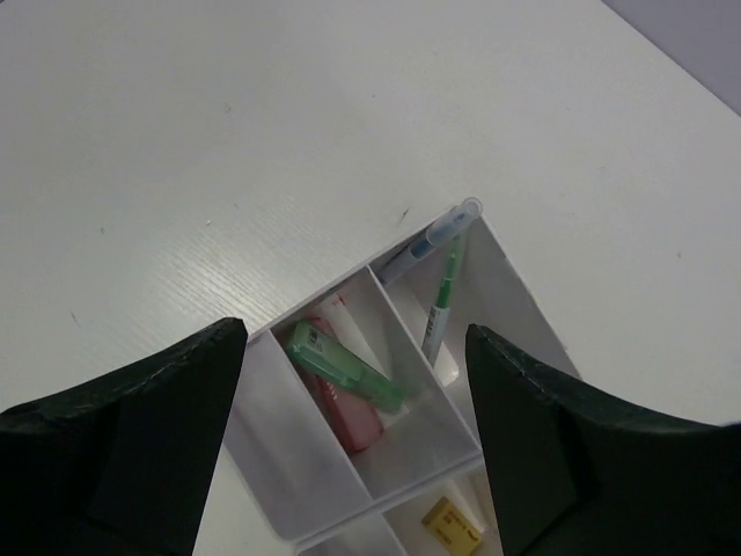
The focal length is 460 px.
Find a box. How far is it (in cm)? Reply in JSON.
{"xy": [515, 290], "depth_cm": 19.0}
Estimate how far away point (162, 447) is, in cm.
9.5
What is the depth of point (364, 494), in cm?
20.3
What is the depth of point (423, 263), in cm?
21.9
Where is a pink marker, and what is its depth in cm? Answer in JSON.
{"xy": [353, 419], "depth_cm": 27.6}
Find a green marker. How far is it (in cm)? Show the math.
Pixel: (347, 368)
Edges: (335, 385), (355, 354)
Span in pixels = √((355 − 335)² + (385 − 354)²) = 37 px
Real span ≈ 2.1 cm
Distance = focal length × real span / span in pixels = 460 × 2.1 / 37 = 26.1 cm
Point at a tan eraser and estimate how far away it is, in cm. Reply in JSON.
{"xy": [452, 528], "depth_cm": 28.1}
